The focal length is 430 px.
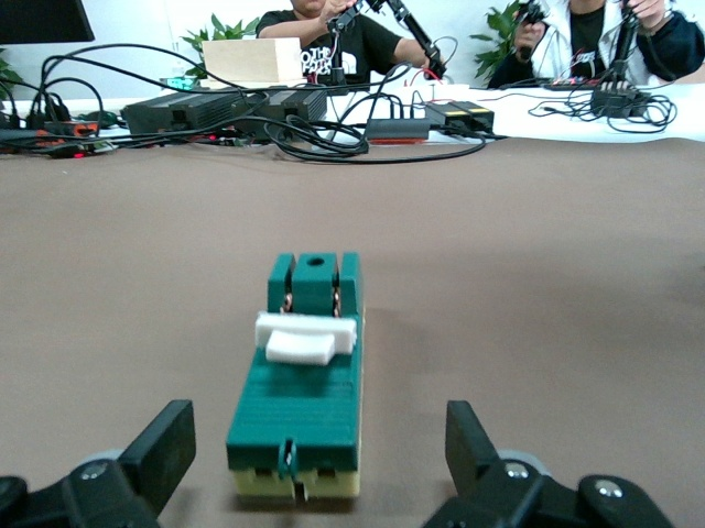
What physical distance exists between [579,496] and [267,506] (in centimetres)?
10.3

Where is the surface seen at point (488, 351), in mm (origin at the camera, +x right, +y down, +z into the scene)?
(68, 42, 218)

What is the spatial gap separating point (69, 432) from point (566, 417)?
212 mm

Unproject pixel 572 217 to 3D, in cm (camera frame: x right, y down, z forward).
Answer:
(18.5, -4.4, 36.3)

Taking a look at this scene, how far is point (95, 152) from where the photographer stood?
24.46 inches

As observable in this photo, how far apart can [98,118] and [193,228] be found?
54.4 cm

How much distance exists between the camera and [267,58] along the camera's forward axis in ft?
3.358

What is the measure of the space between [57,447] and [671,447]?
24.6 centimetres

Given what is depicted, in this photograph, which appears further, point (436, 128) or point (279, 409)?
point (436, 128)

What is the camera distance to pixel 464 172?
48.4cm

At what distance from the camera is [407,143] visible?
64.0cm

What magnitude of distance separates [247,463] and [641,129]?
78.3 centimetres

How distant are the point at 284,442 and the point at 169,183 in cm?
42.7

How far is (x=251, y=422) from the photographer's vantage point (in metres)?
0.146

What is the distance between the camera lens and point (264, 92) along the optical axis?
0.719 m

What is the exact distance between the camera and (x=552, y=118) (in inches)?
30.19

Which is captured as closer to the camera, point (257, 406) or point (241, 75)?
point (257, 406)

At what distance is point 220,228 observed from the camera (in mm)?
368

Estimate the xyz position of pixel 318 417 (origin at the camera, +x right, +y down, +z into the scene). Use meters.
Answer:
(-0.013, 0.051, 0.147)

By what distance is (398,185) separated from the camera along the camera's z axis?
45.3 cm

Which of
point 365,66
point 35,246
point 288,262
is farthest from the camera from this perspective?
point 365,66

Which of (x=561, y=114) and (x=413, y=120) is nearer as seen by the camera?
(x=413, y=120)

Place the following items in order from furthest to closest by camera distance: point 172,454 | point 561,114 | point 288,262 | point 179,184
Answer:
1. point 561,114
2. point 179,184
3. point 288,262
4. point 172,454
